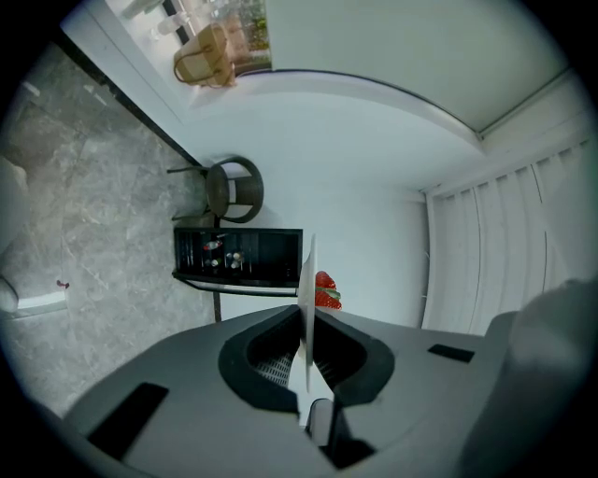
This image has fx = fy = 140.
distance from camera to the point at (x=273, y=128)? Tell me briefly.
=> The point at (x=273, y=128) appears at a camera distance of 75.8 cm.
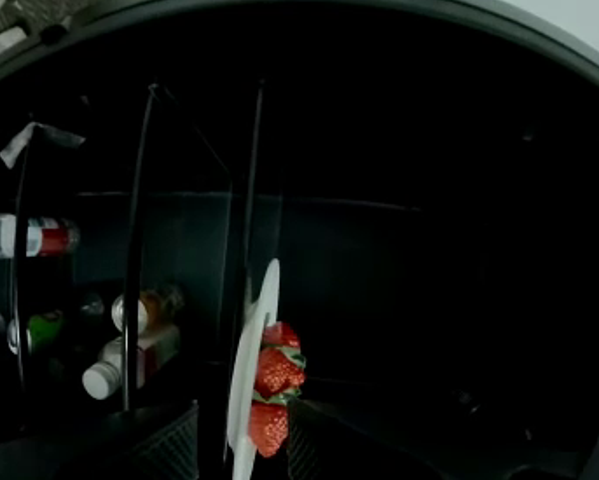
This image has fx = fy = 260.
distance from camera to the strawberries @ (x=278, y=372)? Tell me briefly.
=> The strawberries @ (x=278, y=372) appears at a camera distance of 14.8 cm.
